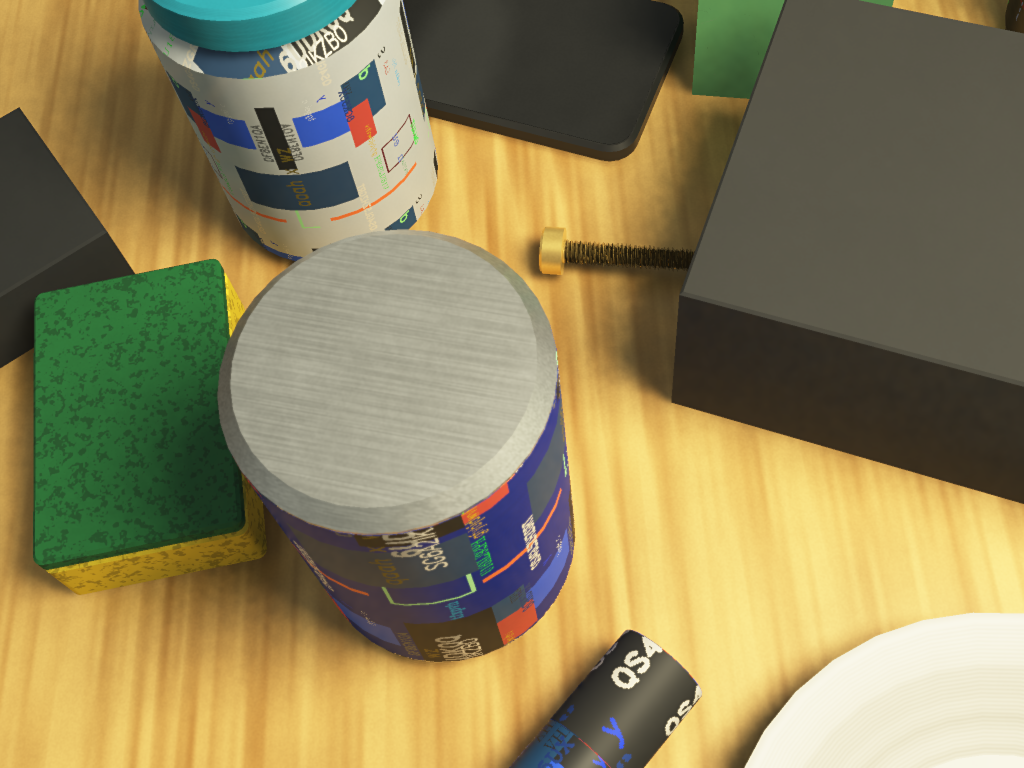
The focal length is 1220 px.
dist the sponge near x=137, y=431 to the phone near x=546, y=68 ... 7 inches
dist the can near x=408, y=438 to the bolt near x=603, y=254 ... 6 inches
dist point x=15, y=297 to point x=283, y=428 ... 7 inches
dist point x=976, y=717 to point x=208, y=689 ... 8 inches
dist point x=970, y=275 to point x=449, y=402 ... 6 inches
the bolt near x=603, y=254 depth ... 15 inches
